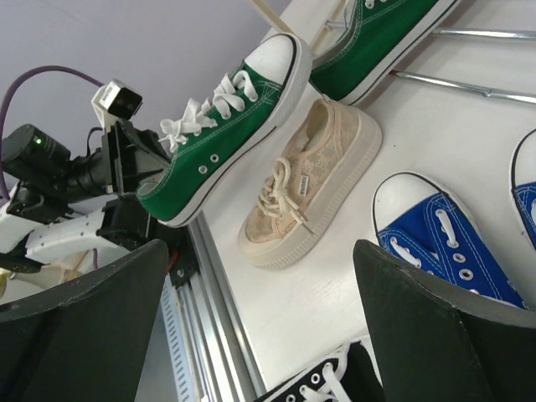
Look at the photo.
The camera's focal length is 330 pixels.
From the wrist camera's view, if the gripper slides left, is it moving toward or away from the beige shoe at <306, 188>?
Answer: away from
If a scanner moves across this frame left to right, which of the held green sneaker at <222, 126> or the beige shoe at <306, 188> gets scanned earlier?
Answer: the held green sneaker
